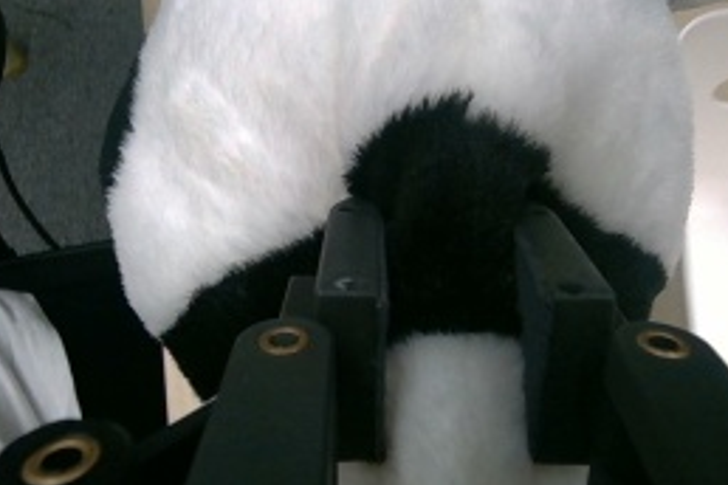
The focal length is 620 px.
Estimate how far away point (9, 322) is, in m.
0.427
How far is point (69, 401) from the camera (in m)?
0.406
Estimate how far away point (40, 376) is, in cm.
41.2
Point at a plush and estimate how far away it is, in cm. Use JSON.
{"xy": [410, 57], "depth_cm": 8.5}
